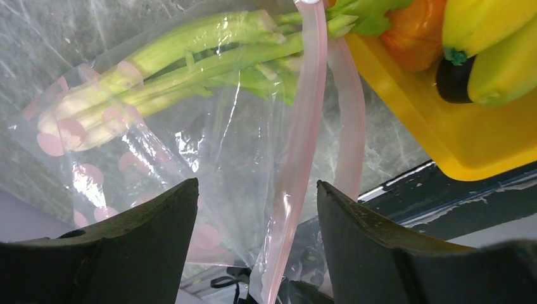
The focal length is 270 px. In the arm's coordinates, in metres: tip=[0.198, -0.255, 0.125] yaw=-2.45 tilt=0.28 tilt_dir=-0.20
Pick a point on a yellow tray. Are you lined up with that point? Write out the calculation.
Yellow tray: at (478, 139)
Spot straight below the gripper: (285, 92)
Offset right in the image ≈ 0.140 m
Offset up in the image ≈ 0.000 m
Image right, in the arm's axes = (cos(yaw), sin(yaw)) = (cos(-2.45), sin(-2.45)) = (-0.770, -0.638)
Image up, in the arm's axes = (-sin(yaw), cos(yaw)) = (0.638, -0.770)
Move = offset right × image right + offset up × image up = 0.140 × (-0.770, -0.638) + 0.000 × (0.638, -0.770) = (-0.108, -0.089) m
Goal = tip + move = (0.198, -0.255) + (-0.108, -0.089) = (0.090, -0.344) m
Length of the move = √((-0.108)² + (-0.089)²) = 0.140 m
Lined up (within 0.02 m)? 0.140 ≥ 0.02, so no
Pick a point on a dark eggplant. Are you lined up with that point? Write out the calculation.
Dark eggplant: at (452, 74)
Spot straight below the gripper: (285, 92)
Offset right in the image ≈ 0.108 m
Offset up in the image ≈ 0.042 m
Image right, in the arm's axes = (cos(yaw), sin(yaw)) = (cos(-2.45), sin(-2.45)) = (-0.770, -0.638)
Image up, in the arm's axes = (-sin(yaw), cos(yaw)) = (0.638, -0.770)
Move = offset right × image right + offset up × image up = 0.108 × (-0.770, -0.638) + 0.042 × (0.638, -0.770) = (-0.056, -0.101) m
Goal = tip + move = (0.198, -0.255) + (-0.056, -0.101) = (0.142, -0.356) m
Length of the move = √((-0.056)² + (-0.101)²) = 0.115 m
Lined up (within 0.02 m)? 0.115 ≥ 0.02, so no
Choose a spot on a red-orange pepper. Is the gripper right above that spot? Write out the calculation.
Red-orange pepper: at (411, 40)
Spot straight below the gripper: (285, 92)
Offset right in the image ≈ 0.075 m
Offset up in the image ≈ 0.062 m
Image right, in the arm's axes = (cos(yaw), sin(yaw)) = (cos(-2.45), sin(-2.45)) = (-0.770, -0.638)
Image up, in the arm's axes = (-sin(yaw), cos(yaw)) = (0.638, -0.770)
Move = offset right × image right + offset up × image up = 0.075 × (-0.770, -0.638) + 0.062 × (0.638, -0.770) = (-0.018, -0.096) m
Goal = tip + move = (0.198, -0.255) + (-0.018, -0.096) = (0.180, -0.351) m
Length of the move = √((-0.018)² + (-0.096)²) = 0.098 m
Lined up (within 0.02 m)? 0.098 ≥ 0.02, so no
